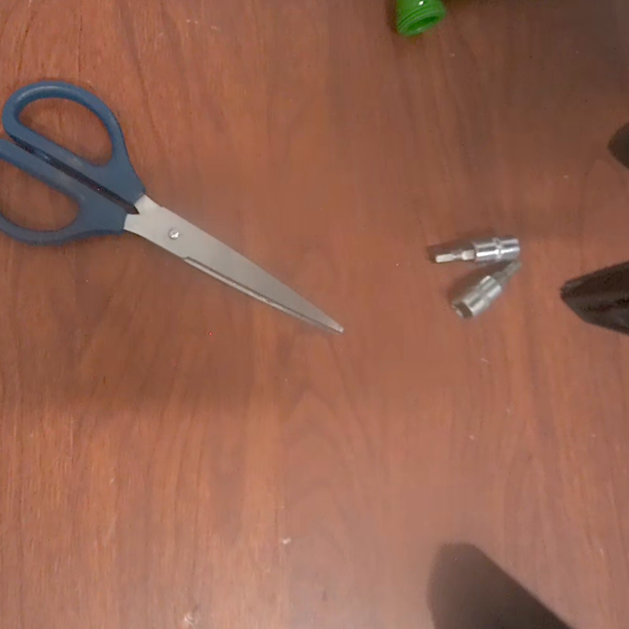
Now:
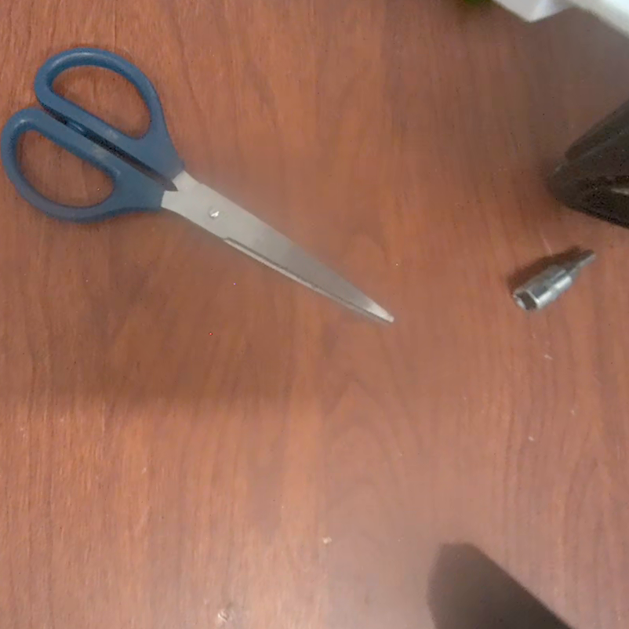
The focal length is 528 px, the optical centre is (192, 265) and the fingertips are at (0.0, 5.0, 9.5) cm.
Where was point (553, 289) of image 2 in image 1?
[486, 298]
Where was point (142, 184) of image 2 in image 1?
[106, 208]
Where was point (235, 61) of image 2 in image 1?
[192, 93]
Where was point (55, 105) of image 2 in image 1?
[22, 135]
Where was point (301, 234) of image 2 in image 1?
[256, 252]
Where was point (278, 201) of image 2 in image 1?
[234, 222]
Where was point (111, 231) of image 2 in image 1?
[77, 253]
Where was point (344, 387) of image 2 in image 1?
[299, 394]
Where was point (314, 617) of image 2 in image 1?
[276, 616]
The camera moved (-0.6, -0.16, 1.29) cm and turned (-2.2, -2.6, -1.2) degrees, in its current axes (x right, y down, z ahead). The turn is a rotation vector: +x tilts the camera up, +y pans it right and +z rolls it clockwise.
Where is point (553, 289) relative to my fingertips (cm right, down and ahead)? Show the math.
Same point in image 1: (486, 298)
Lens distortion: small
Corrected for the turn = (486, 298) rotated by (2.2, 2.6, 1.2) degrees = (517, 285)
Disparity in x = 517 - 553 = -36 px
Pixels from centre = 517 - 192 = 325 px
Depth = (focal length * move right - pixels from centre * move ahead) / disparity = (528 * (-0.6) - 325 * 1.29) / (-36) = (-316.8 - 419.25) / (-36) = -736.05 / (-36) = 20.4 cm
Right of the camera = (x - centre x) * depth / focal length = (553 - 192) * 20.4 / 528 = 13.9 cm
Down from the camera = (y - centre y) * depth / focal length = (289 - 265) * 20.4 / 528 = 0.9 cm
From the fingertips = (right, down, depth) - fingertips = (13.9, 0.9, 20.4) - (0.0, 5.0, 9.5) = (13.9, -4.1, 10.9) cm
Between the fingers? no
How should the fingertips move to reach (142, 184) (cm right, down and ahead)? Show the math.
Same point in image 1: (106, 208)
Lens distortion: small
Corrected for the turn = (106, 208) rotated by (2.2, 2.6, 1.2) degrees = (131, 186)
Disparity in x = 131 - 142 = -11 px
Pixels from centre = 131 - 192 = -61 px
Depth = (focal length * move right - pixels from centre * move ahead) / disparity = (528 * (-0.6) - (-61) * 1.29) / (-11) = (-316.8 - (-78.69)) / (-11) = -238.11 / (-11) = 21.6 cm
Right of the camera ≈ -2.1 cm
Down from the camera ≈ -3.1 cm
From the fingertips = (right, down, depth) - fingertips = (-2.1, -3.1, 21.6) - (0.0, 5.0, 9.5) = (-2.1, -8.1, 12.1) cm
Between the fingers? no
